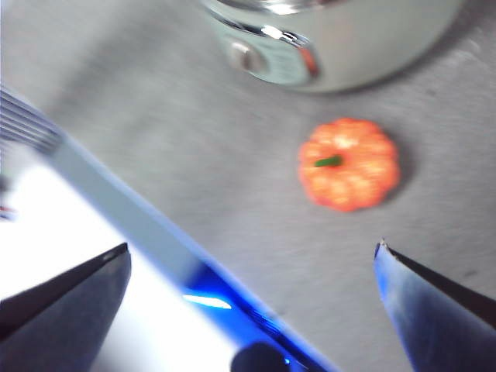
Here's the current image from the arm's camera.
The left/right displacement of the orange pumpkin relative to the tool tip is 3.1 inches right.
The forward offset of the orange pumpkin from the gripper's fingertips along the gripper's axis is 6.3 inches.
